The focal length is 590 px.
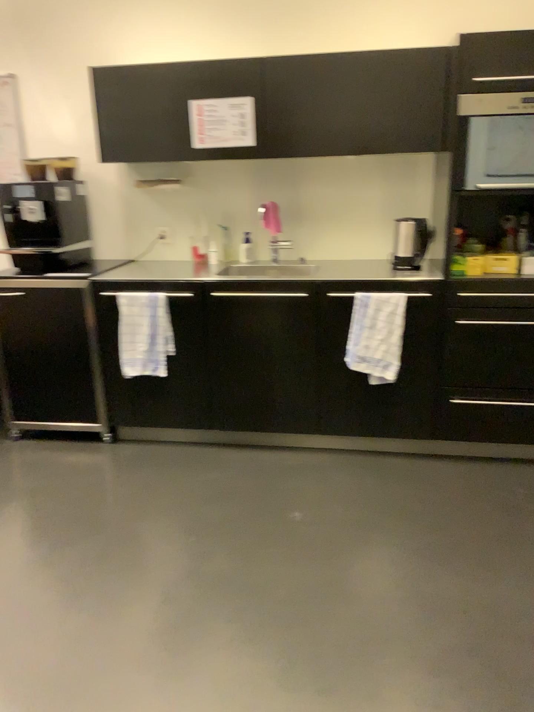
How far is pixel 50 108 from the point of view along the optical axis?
128 inches

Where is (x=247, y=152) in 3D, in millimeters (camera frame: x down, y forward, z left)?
(-940, 2854, 88)

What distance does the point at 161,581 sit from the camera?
207 centimetres

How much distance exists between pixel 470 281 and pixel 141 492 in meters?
1.75

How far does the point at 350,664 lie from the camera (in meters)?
1.71

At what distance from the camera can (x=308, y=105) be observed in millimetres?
2752

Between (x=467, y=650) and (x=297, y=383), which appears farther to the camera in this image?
(x=297, y=383)

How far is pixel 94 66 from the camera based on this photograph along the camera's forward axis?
2.91m

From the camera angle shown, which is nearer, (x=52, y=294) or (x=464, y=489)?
(x=464, y=489)

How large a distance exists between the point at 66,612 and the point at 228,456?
1.19 meters

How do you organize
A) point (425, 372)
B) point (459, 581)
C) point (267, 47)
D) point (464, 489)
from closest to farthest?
point (459, 581) → point (464, 489) → point (425, 372) → point (267, 47)

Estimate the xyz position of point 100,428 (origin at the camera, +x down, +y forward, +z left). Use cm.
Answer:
(42, 313, 88)

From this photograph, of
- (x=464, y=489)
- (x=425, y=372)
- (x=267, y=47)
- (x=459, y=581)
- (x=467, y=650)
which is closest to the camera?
(x=467, y=650)

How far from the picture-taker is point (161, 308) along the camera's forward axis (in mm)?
2848

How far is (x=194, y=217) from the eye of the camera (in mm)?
3324

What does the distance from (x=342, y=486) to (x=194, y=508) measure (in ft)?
2.19

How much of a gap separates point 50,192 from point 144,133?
2.28 ft

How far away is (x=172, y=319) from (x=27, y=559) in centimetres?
122

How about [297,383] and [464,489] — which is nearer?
[464,489]

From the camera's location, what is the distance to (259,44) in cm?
302

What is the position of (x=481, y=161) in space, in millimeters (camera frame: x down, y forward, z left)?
(-784, 2486, -904)

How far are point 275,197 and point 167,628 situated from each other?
7.31 ft

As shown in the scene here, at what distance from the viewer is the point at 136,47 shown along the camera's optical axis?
3082mm
